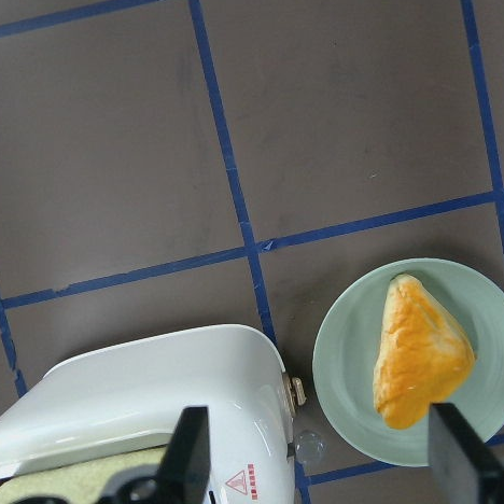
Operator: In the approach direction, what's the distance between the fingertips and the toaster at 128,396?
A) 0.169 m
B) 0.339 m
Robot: A) 0.169 m
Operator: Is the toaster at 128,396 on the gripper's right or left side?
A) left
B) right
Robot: A) left
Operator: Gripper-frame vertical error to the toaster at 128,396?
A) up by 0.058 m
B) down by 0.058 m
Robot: B) down by 0.058 m
